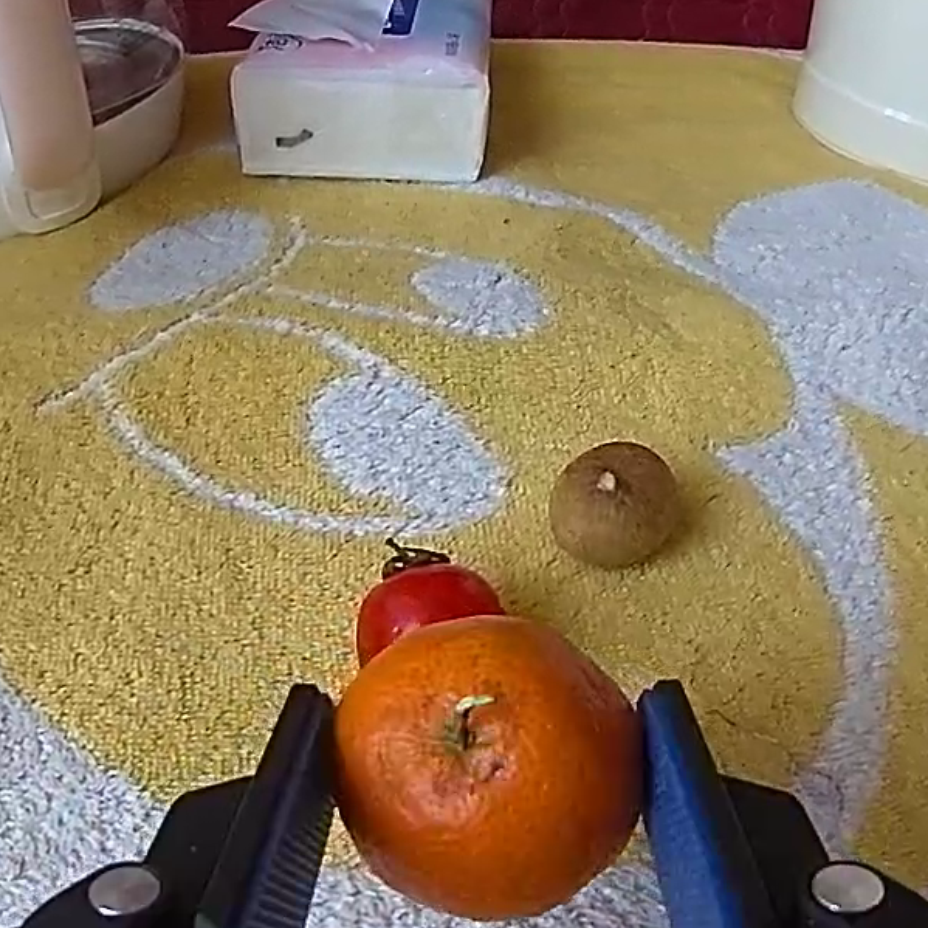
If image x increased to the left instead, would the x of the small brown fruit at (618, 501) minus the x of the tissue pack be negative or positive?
negative

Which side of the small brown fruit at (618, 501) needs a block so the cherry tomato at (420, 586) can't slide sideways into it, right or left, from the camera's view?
left

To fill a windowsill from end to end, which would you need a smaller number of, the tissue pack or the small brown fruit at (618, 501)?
the tissue pack

